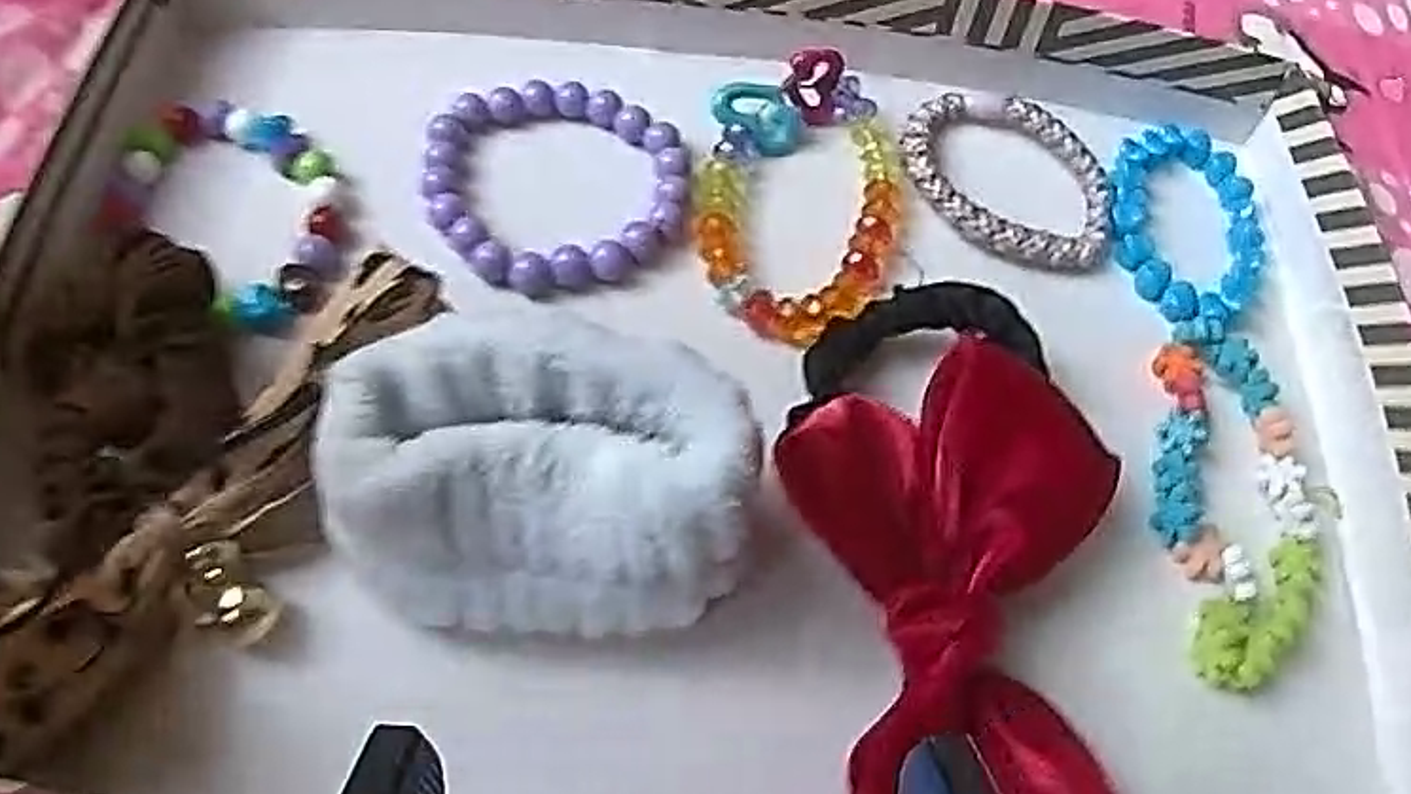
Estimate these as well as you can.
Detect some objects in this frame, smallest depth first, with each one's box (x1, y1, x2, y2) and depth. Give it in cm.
1. multicolored bead bracelet: [1110, 125, 1324, 692], 23.4 cm
2. multicolored bead bracelet: [98, 102, 350, 334], 25.8 cm
3. purple bead bracelet: [419, 80, 691, 298], 27.7 cm
4. blue bead bracelet: [1110, 125, 1265, 343], 27.8 cm
5. orange bead bracelet: [693, 102, 903, 349], 28.1 cm
6. silver bracelet: [898, 93, 1112, 273], 28.2 cm
7. multicolored bead bracelet: [693, 47, 902, 347], 29.0 cm

